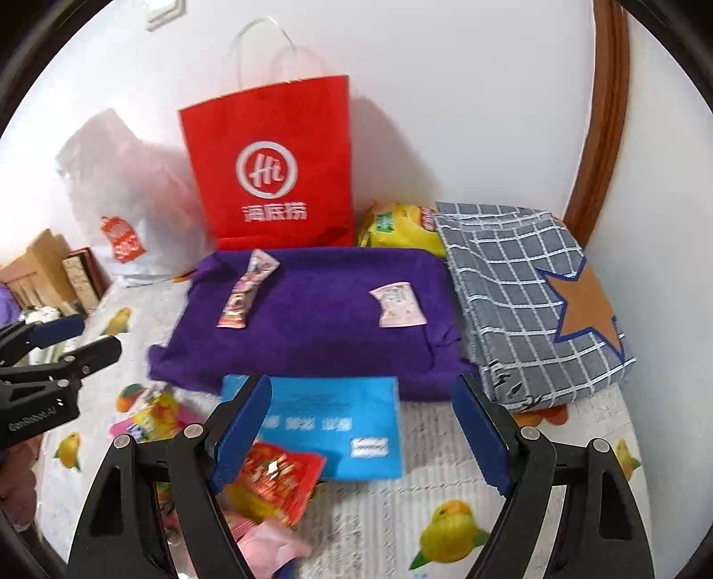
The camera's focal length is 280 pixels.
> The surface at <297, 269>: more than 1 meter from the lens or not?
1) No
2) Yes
1
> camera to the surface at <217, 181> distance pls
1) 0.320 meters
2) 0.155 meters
1
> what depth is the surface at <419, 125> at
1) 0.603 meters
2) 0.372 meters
2
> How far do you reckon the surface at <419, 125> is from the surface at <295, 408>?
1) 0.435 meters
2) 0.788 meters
1
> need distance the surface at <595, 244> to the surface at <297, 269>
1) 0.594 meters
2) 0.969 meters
1
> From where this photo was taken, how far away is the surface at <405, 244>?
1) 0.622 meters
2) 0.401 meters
2
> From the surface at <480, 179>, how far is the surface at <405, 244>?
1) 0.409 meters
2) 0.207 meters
2
